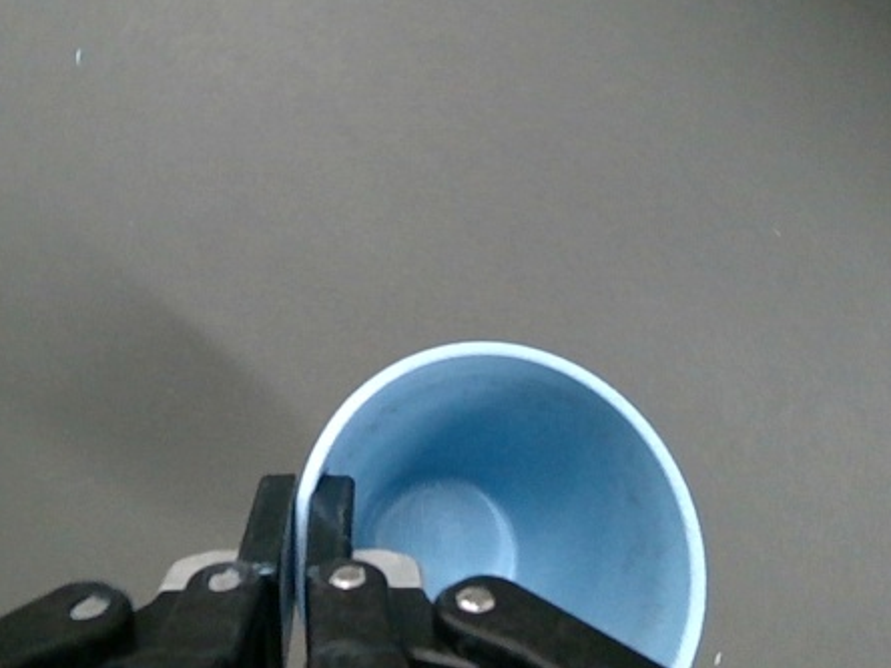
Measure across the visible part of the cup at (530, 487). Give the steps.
Real size: about 7.6 cm
Edge pixels: (331, 423), (702, 542)
Size in pixels = sqrt((702 - 331)^2 + (542 - 423)^2) = 390 px
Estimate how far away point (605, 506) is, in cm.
17.6
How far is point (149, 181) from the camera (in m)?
0.393
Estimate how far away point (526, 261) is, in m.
0.384
